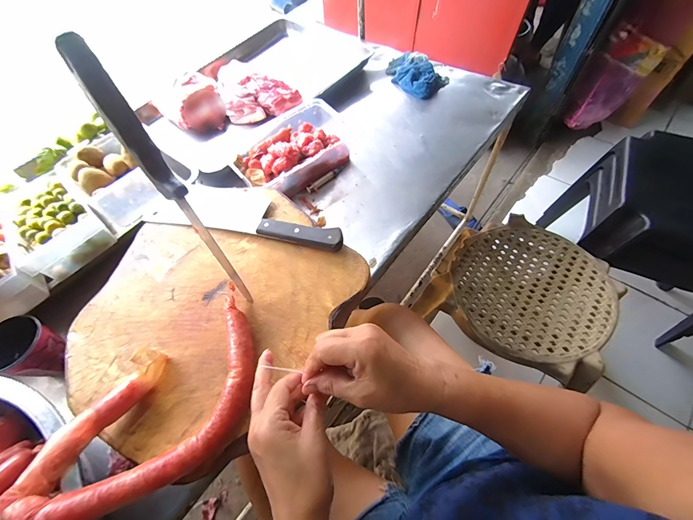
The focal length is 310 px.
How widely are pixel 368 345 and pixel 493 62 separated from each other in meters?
1.473

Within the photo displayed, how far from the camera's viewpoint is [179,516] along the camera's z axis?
416 mm

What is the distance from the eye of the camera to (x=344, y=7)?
1.561 m

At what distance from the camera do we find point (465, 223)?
122.9 centimetres

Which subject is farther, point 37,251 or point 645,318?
point 645,318

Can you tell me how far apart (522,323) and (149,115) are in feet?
3.680

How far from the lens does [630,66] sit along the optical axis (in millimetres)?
1341

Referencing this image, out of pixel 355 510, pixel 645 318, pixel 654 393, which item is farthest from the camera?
pixel 645 318

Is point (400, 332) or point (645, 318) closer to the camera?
point (400, 332)

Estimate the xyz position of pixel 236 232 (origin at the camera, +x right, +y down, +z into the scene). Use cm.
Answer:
(-18.0, -4.5, 51.0)

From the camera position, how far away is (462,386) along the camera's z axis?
303 mm

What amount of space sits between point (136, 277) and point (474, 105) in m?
0.818

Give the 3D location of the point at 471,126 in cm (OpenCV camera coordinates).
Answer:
(29.9, -31.9, 74.2)

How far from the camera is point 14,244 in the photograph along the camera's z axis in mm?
538

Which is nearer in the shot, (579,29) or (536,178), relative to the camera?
(579,29)

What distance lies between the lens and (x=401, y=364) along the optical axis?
286 millimetres

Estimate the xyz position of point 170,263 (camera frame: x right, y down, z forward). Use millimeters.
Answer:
(-279, 6, 493)

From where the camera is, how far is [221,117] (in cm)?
79.8

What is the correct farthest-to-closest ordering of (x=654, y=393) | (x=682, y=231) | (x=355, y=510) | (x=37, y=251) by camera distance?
(x=654, y=393) → (x=682, y=231) → (x=37, y=251) → (x=355, y=510)

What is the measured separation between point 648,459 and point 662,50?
196.3 cm

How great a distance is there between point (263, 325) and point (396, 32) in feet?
5.389

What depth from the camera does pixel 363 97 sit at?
0.915 m

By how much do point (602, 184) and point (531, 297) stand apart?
1.527ft
